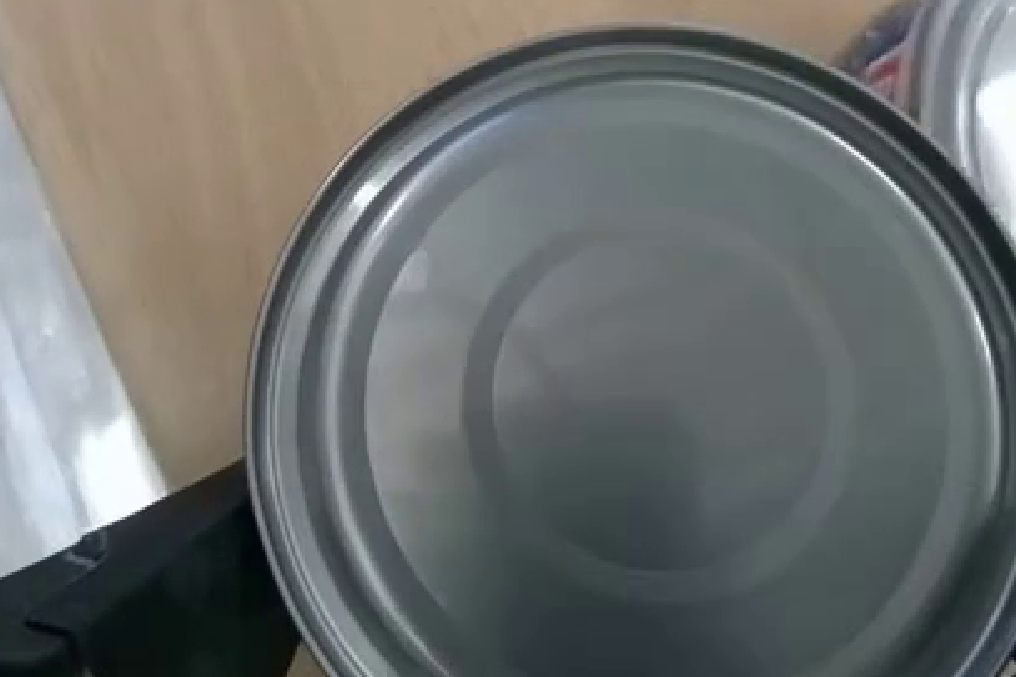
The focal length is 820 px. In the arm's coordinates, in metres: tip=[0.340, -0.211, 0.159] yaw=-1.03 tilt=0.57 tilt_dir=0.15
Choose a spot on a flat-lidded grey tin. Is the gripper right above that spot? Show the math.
Flat-lidded grey tin: at (655, 403)
Where the gripper would land: (667, 478)
Error right in the image ≈ -0.011 m
Error up in the image ≈ 0.008 m
Image right, in the arm's axes = (cos(yaw), sin(yaw)) = (cos(-1.03), sin(-1.03)) = (0.515, -0.857)
Image up, in the arm's axes = (-sin(yaw), cos(yaw)) = (0.857, 0.515)
Move = error right × image right + error up × image up = -0.011 × (0.515, -0.857) + 0.008 × (0.857, 0.515) = (0.001, 0.014) m
New position = tip + move = (0.340, -0.211) + (0.001, 0.014) = (0.341, -0.197) m
Length of the move = √(0.001² + 0.014²) = 0.014 m
Lined up (within 0.02 m)? 0.014 < 0.02, so yes
